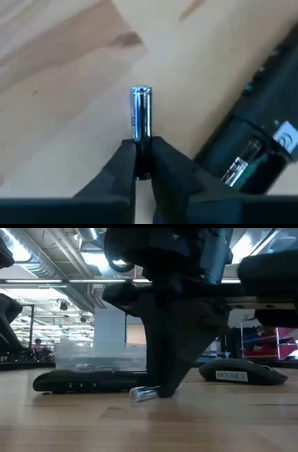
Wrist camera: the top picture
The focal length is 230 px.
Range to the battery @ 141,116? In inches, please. 3.7 in.
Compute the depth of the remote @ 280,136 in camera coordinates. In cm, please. 10.0 cm.
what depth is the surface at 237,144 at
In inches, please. 3.9 in.
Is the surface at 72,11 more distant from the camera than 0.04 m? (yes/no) Yes.
